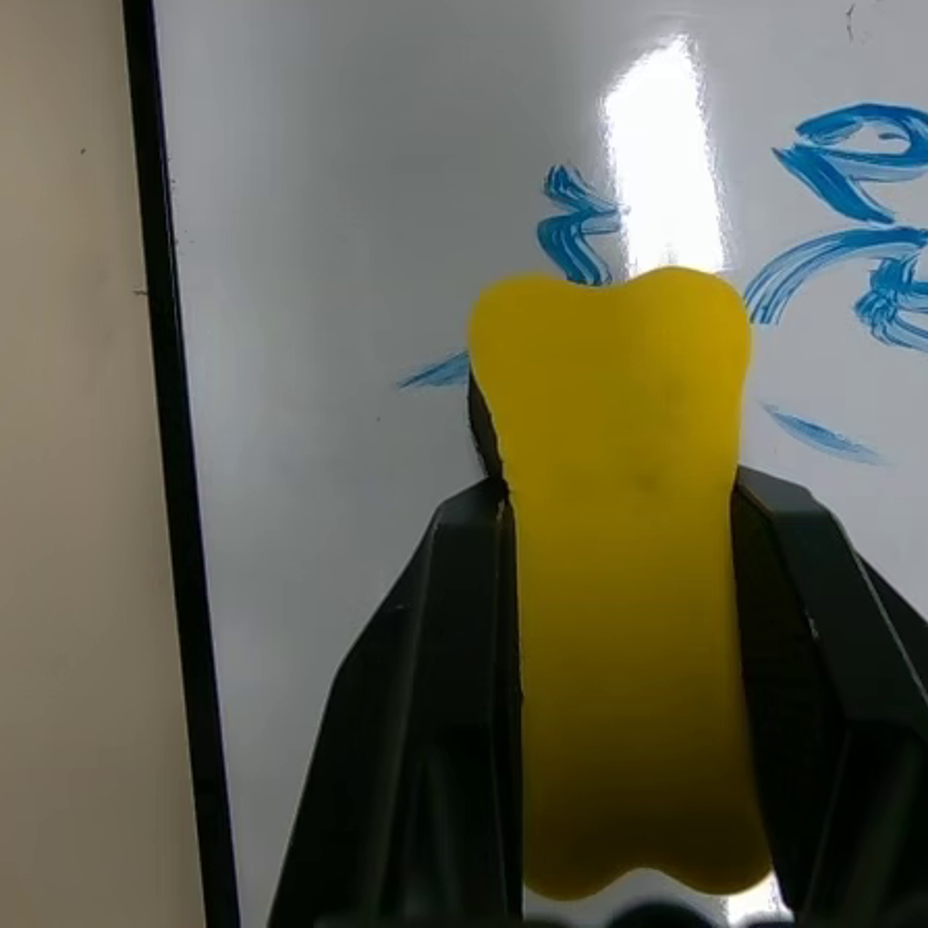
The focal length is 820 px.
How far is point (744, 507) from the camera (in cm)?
8.6
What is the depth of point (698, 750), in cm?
8.0
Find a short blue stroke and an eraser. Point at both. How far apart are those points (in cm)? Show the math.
Short blue stroke: at (821, 432), depth ~ 11.4 cm
Eraser: at (619, 557), depth ~ 8.5 cm
Offset across the image ~ 3.3 cm
Depth offset = 11.4 - 8.5 = 2.9 cm
Distance = sqrt(offset across the image**2 + depth offset**2) = sqrt(3.3**2 + 2.9**2) = 4.4 cm
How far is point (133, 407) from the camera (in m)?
0.12
